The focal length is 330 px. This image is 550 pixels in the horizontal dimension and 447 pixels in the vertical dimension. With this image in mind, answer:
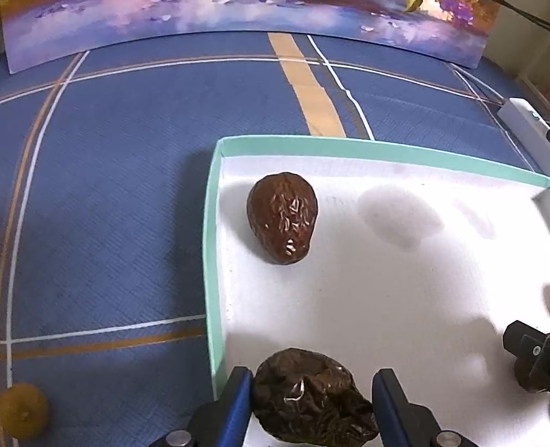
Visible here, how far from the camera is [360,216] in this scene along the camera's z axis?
0.619ft

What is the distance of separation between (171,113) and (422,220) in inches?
7.21

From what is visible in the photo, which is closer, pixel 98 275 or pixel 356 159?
pixel 98 275

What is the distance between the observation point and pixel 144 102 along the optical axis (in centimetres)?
22.3

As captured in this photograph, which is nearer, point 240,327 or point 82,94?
point 240,327

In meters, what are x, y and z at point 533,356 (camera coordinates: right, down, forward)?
(0.133, 0.062, 0.123)

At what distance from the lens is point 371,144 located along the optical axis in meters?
0.188

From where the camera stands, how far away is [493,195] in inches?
8.91

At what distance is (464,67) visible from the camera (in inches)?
14.98

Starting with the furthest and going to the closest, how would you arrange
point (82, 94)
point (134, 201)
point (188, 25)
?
point (188, 25), point (82, 94), point (134, 201)

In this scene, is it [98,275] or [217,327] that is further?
[98,275]

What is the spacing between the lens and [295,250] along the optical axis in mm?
153

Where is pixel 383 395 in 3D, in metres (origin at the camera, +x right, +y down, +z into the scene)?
(0.033, 0.052, 0.087)

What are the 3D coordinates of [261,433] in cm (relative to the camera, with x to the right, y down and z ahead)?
(-0.8, 8.7, 11.9)

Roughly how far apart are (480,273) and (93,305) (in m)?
0.223

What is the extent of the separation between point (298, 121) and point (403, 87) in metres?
0.141

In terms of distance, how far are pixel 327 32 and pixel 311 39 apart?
0.086 feet

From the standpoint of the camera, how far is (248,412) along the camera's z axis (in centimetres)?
9.7

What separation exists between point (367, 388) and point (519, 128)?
0.346m

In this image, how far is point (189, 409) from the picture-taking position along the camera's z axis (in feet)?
0.402

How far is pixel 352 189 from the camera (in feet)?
0.655

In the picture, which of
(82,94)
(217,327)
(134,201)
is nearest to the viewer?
(217,327)

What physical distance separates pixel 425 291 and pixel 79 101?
282mm
